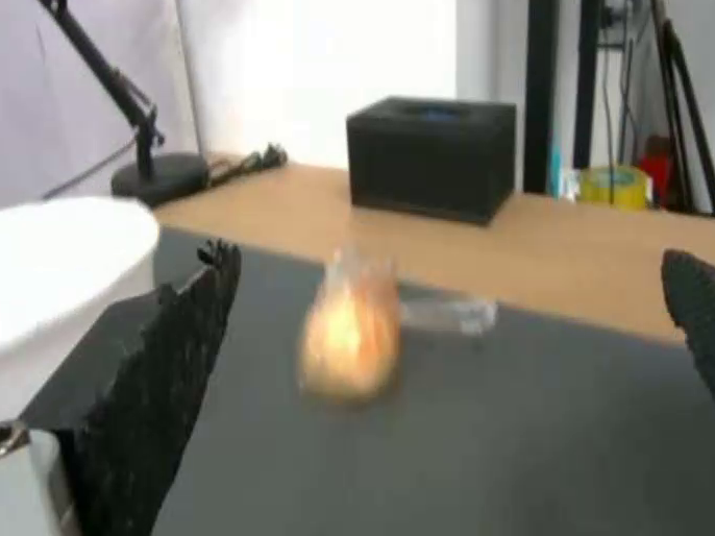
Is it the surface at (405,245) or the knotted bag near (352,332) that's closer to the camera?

the knotted bag near (352,332)

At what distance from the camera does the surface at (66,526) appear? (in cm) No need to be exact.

approx. 7 cm

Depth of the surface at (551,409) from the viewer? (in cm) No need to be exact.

approx. 35 cm

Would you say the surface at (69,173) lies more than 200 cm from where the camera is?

no

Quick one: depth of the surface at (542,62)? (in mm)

approx. 786 mm

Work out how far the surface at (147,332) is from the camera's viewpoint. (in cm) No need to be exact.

approx. 9 cm

